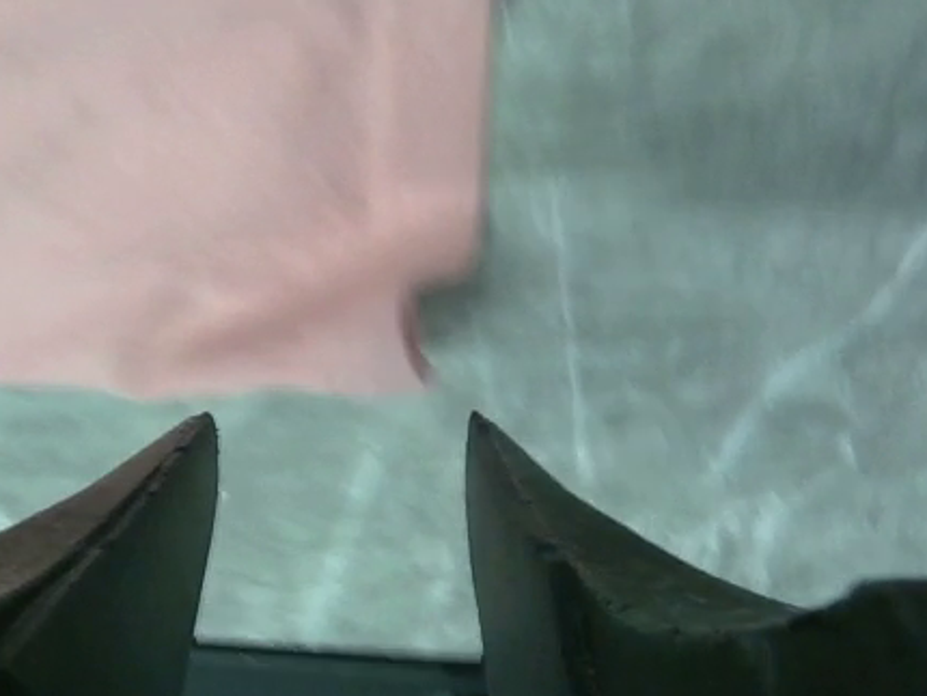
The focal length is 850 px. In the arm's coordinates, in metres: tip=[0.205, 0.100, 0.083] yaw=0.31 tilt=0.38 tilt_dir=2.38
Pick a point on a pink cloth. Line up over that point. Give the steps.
Pink cloth: at (85, 100)
Going straight down, the gripper lands at: (407, 254)
Offset right in the picture ≈ -0.080 m
Offset up in the picture ≈ 0.036 m
Picture right, in the arm's axes = (cos(yaw), sin(yaw)) = (cos(0.31), sin(0.31)) = (0.952, 0.305)
Picture up, in the arm's axes = (-sin(yaw), cos(yaw)) = (-0.305, 0.952)
Move = offset right · picture right + offset up · picture up = -0.080 · (0.952, 0.305) + 0.036 · (-0.305, 0.952) = (-0.087, 0.010) m
Goal = tip + move = (0.205, 0.100) + (-0.087, 0.010) = (0.118, 0.110) m
Distance to move = √((-0.087)² + 0.010²) = 0.088 m
Lined up already (within 0.02 m)? 0.088 ≥ 0.02, so no
